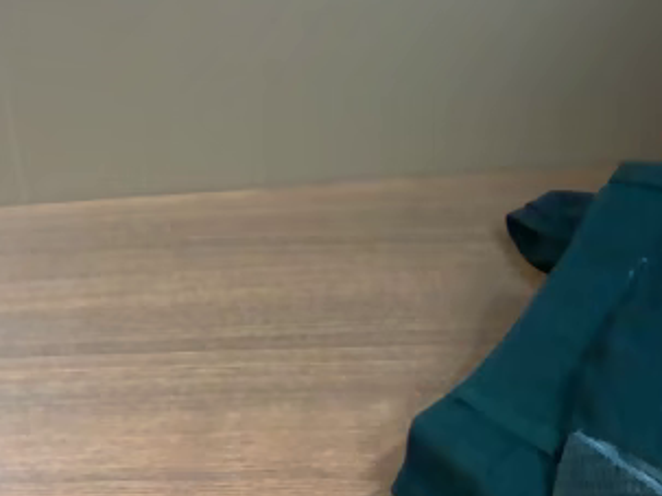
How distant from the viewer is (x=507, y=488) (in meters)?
0.292

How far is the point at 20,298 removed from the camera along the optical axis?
0.479 metres

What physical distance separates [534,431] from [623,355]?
0.050 m

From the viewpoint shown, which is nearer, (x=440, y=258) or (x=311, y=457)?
(x=311, y=457)

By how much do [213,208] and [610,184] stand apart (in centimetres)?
31.5

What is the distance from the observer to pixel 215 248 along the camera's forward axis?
53.6 centimetres

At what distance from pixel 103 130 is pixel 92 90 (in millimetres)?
36

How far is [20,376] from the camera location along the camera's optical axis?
1.328 ft

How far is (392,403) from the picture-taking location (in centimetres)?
38.4

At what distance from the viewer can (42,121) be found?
0.571 m

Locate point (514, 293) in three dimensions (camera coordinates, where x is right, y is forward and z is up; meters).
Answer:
(0.114, 0.474, -0.028)

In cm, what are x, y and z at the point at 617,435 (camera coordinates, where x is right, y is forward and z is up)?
(10.9, 29.5, -7.2)

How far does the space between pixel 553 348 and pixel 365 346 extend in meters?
0.117

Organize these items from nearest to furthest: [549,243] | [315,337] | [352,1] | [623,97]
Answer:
[315,337], [549,243], [352,1], [623,97]

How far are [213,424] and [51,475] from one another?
0.276 feet

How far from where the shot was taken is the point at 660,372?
1.007 ft

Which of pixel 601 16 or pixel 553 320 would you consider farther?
pixel 601 16

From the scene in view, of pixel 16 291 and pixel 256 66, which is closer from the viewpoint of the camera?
pixel 16 291

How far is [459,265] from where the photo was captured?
1.656ft

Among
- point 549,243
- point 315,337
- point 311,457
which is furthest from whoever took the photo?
point 549,243

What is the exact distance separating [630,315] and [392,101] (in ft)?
1.029

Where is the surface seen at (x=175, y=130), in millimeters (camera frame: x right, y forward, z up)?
(-133, 590, 101)

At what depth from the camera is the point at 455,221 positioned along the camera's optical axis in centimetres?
56.0
